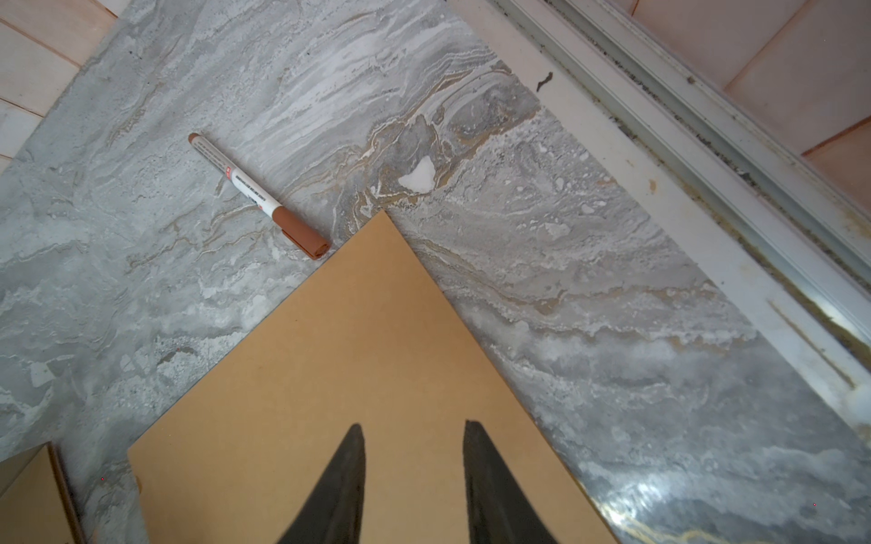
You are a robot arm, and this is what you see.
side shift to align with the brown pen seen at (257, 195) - left 0.104 metres
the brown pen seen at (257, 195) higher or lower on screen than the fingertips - higher
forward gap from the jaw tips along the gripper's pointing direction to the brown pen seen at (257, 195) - 0.130 metres
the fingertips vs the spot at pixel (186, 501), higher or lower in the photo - higher
